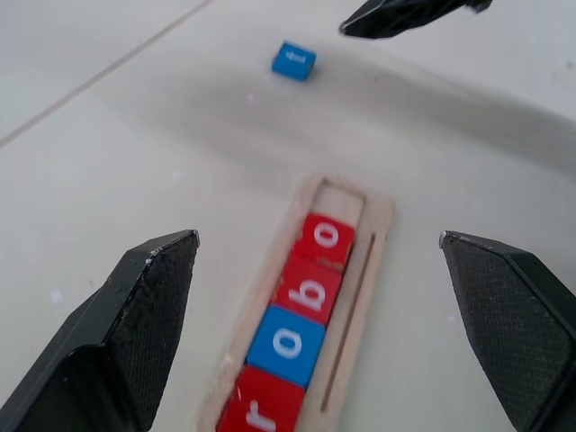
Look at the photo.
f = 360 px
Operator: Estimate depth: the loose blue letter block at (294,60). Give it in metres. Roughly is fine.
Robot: 0.27 m
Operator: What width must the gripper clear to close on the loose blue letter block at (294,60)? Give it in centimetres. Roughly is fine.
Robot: 3 cm
